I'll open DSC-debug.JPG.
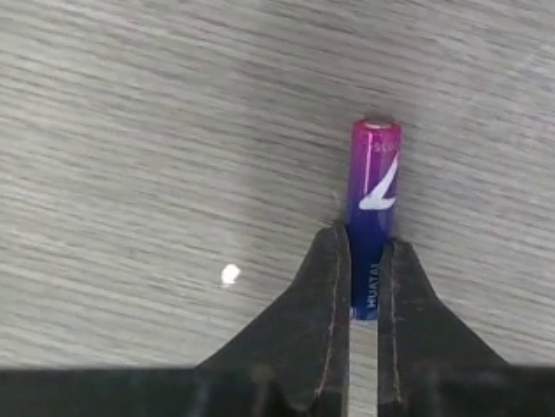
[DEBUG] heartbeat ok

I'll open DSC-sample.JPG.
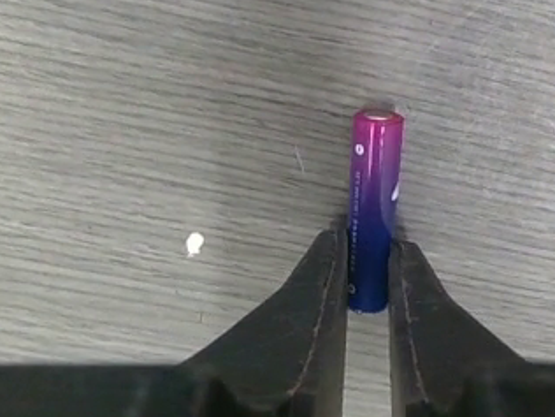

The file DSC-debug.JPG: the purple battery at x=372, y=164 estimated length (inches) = 1.7
